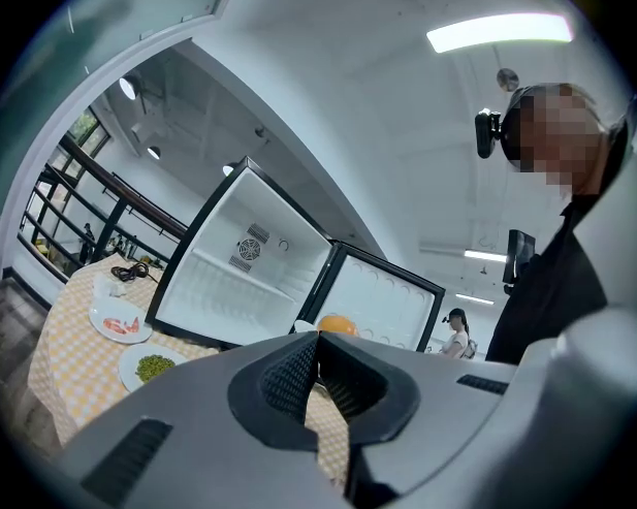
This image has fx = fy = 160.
Query: Tell me how far into the scene the spot at pixel [277, 377] sits, measured from the camera.
Result: 6 cm.
Query: distance from camera to the spot at pixel [382, 236]?
Result: 243 cm.
Query: Find which of the spot at pixel [380, 162] and the spot at pixel [385, 341] lies farther from the camera.
Result: The spot at pixel [380, 162].
Query: Which is closer to where the photo was taken from, the spot at pixel [448, 207] or the spot at pixel [292, 281]?
Result: The spot at pixel [292, 281].
Query: Find the depth of the spot at pixel [187, 183].
Result: 301 cm.
Query: Any idea how far the spot at pixel [187, 183] is from the spot at pixel [380, 162]?
Result: 435 cm.
Query: Distance, the spot at pixel [277, 377] to the spot at pixel [292, 281]?
Result: 55 cm.
Query: In three-dimensional space, how far apart are the spot at pixel [448, 207] and the spot at pixel [385, 341]?
Result: 341 cm.
